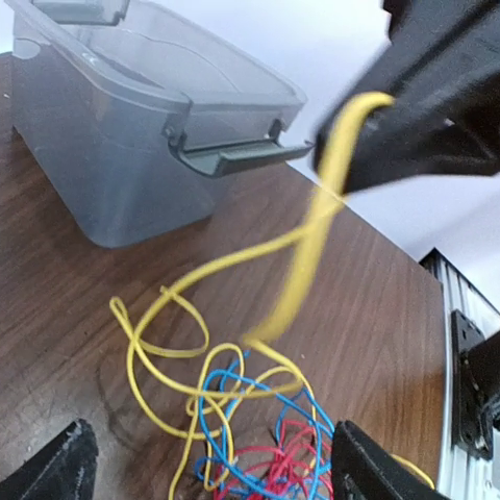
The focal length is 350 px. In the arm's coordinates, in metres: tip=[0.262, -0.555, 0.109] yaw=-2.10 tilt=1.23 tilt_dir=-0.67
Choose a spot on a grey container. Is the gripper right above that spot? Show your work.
Grey container: at (125, 106)
Where the gripper would land: (145, 482)
Gap right in the image ≈ -0.056 m
Gap up in the image ≈ 0.127 m
Image right, in the arm's axes = (cos(yaw), sin(yaw)) = (cos(-2.10), sin(-2.10)) = (-0.505, -0.863)
Image up, in the arm's axes = (-sin(yaw), cos(yaw)) = (0.863, -0.505)
Move = gap right * image right + gap up * image up = -0.056 * (-0.505, -0.863) + 0.127 * (0.863, -0.505) = (0.138, -0.016) m
New position = tip + move = (0.262, -0.555) + (0.138, -0.016) = (0.400, -0.571) m
Length of the move = sqrt(0.138^2 + (-0.016)^2) = 0.139 m
Lined up (within 0.02 m)? 0.139 >= 0.02, so no
